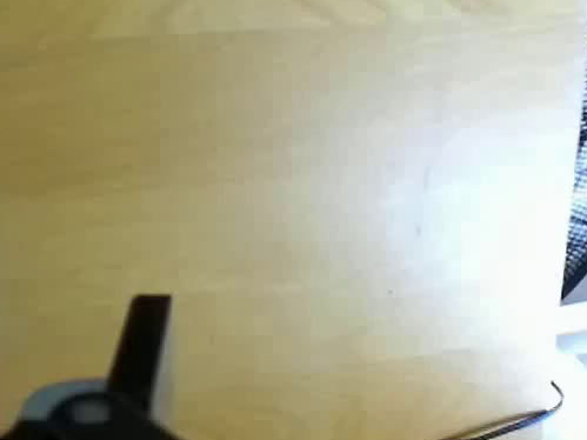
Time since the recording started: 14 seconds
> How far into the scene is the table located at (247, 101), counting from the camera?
0.444 metres
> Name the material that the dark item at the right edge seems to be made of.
Black mesh
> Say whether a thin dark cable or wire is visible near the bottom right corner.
Yes, there is one.
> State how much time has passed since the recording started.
14 seconds have passed since the recording started.
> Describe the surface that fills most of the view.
A light wood-grain tabletop
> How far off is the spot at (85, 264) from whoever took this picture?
0.442 metres
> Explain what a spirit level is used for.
A spirit level is used to check whether a surface is perfectly horizontal or vertical.
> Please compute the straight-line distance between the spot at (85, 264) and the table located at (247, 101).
0.119 metres
